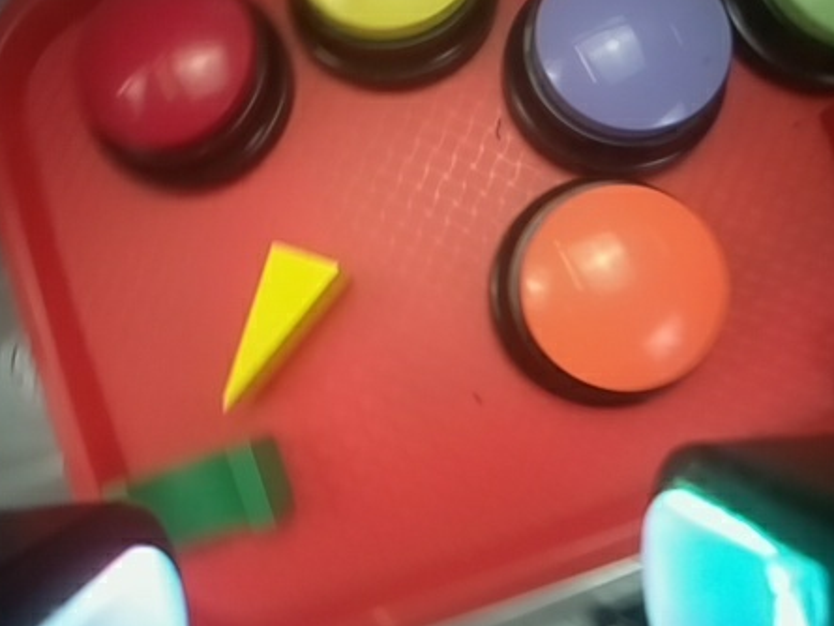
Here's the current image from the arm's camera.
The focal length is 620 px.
Question: open gripper how much for the orange button @ [615, 274]? No need to be exact. Say it as you would aloud.
Answer: Eight centimetres

Question: what is distance of the orange button @ [615, 274] to the camera
No need to be exact. Say it as you would aloud.
Answer: Twenty-one centimetres

